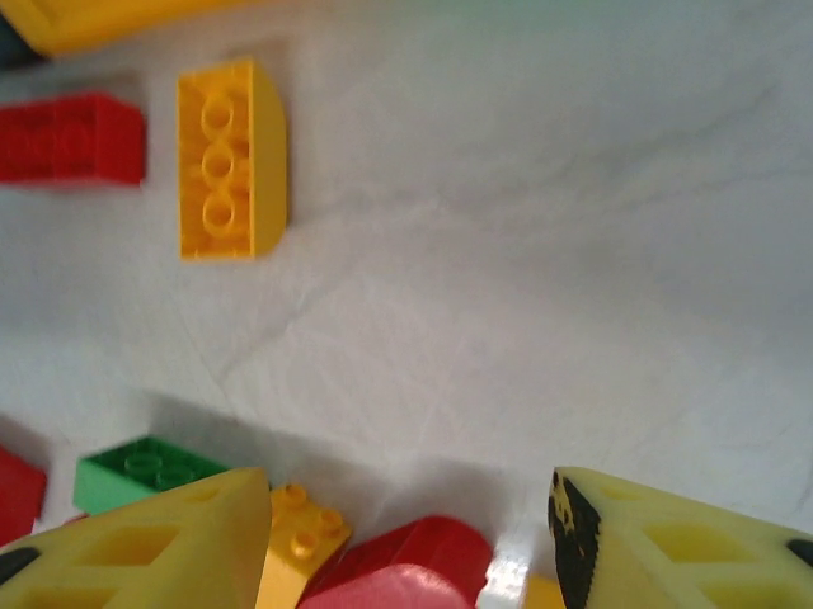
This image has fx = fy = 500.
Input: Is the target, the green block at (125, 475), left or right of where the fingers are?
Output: Left, that's it.
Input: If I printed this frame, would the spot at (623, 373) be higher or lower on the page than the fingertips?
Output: The spot at (623, 373) is higher in the frame.
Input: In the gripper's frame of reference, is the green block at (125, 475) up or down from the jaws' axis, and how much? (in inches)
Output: Move 2.5 in down.
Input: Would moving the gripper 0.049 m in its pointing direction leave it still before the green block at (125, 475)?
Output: Yep
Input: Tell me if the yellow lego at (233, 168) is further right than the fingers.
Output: Nope
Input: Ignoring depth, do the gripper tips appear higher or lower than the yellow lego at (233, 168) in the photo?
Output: In the photo, the gripper tips appear lower than the yellow lego at (233, 168).
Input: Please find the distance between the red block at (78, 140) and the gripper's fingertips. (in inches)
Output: roughly 7.4 in
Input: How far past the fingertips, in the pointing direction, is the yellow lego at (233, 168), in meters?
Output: 0.099 m forward.
